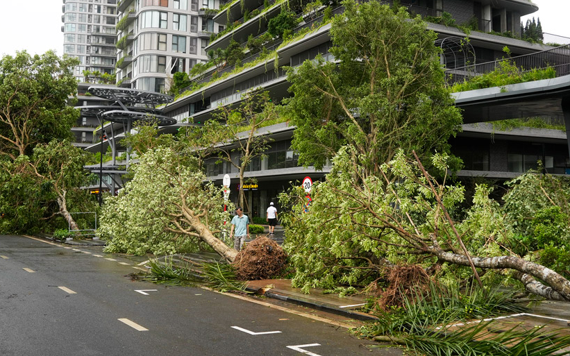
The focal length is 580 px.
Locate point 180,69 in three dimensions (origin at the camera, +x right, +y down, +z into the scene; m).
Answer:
(-13.69, -14.20, 75.73)

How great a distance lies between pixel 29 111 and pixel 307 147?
21.6 m

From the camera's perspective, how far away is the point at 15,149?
1509 inches

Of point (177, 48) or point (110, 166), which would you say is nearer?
point (110, 166)

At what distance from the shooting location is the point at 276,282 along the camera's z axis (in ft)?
46.0

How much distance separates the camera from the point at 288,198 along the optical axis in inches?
618

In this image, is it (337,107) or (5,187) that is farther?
(5,187)

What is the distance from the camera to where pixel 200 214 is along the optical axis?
17.9 m

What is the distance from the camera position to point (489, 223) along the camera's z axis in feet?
36.7

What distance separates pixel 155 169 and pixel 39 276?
4.80 m

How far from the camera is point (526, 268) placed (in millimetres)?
8657

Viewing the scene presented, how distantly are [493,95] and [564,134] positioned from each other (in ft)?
45.7

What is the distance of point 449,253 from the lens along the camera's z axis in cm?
995

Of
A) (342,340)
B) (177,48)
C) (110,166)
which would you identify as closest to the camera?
(342,340)

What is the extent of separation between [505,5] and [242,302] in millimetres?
36064

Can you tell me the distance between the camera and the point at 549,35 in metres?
41.6

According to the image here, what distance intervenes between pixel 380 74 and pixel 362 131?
2.99 metres

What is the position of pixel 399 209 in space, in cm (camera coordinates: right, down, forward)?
(235, 64, 1172)

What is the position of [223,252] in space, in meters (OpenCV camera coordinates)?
(-1.72, 2.11, 16.33)

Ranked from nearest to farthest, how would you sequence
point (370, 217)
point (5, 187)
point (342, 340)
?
point (342, 340), point (370, 217), point (5, 187)

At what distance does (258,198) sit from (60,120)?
19063mm

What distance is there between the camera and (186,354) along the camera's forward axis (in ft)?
24.4

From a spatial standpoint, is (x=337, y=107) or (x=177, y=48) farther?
(x=177, y=48)
